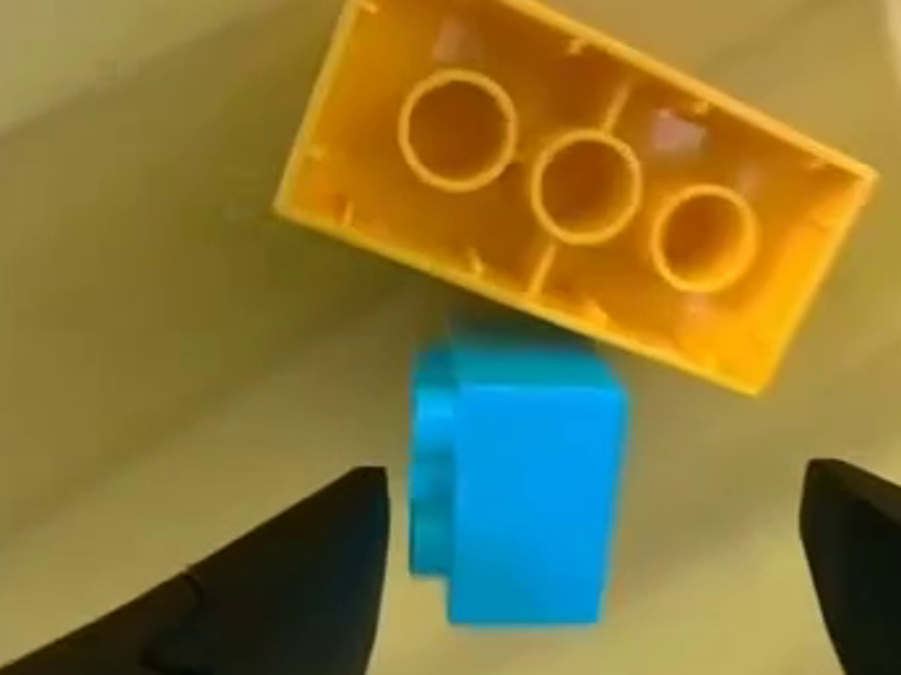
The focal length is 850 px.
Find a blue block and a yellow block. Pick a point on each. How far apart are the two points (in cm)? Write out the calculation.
Blue block: pixel (522, 397), depth ≈ 9.5 cm
Yellow block: pixel (516, 157), depth ≈ 9.7 cm
Gap across the image ≈ 2.7 cm
Depth gap = 9.7 - 9.5 = 0.2 cm
Straight-line distance = sqrt(gap across the image^2 + depth gap^2) = sqrt(2.7^2 + 0.2^2) = 2.7 cm
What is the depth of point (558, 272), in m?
0.103
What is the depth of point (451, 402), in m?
0.097
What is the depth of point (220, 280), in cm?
12.0
